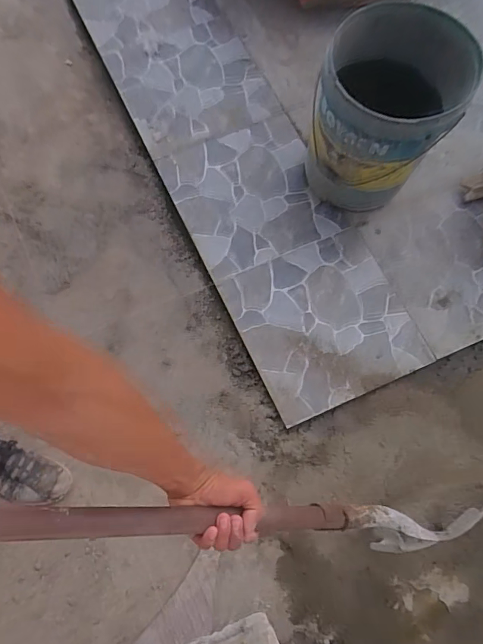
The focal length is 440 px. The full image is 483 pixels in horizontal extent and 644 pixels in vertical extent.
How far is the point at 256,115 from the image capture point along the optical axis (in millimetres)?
1332

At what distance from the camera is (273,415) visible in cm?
101.3

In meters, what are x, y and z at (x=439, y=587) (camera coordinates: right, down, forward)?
(0.412, 0.559, 0.911)

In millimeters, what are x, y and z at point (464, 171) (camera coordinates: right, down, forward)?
(596, -397, 1330)

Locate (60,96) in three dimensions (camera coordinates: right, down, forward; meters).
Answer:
(-0.526, -0.640, 1.320)

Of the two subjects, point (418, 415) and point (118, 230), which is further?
point (118, 230)

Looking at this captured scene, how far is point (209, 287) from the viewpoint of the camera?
1112 millimetres

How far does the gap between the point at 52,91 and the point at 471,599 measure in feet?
5.535

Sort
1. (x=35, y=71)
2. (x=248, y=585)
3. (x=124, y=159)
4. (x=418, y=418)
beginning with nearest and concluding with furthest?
(x=248, y=585)
(x=418, y=418)
(x=124, y=159)
(x=35, y=71)

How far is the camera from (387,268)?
118.1cm

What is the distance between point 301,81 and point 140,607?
4.888ft

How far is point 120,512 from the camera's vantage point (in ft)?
1.478

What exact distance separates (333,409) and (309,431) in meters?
0.077

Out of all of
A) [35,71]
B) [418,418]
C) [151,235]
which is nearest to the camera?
[418,418]

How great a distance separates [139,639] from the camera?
0.819 metres

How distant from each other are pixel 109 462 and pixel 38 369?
166mm

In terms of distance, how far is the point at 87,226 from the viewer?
1.174 m

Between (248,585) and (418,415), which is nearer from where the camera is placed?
(248,585)

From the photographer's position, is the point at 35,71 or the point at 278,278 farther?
the point at 35,71

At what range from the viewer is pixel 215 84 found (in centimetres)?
142.6

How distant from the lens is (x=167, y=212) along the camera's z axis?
1.205 m

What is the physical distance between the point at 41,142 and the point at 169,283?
2.019ft

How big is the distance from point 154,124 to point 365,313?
31.06 inches
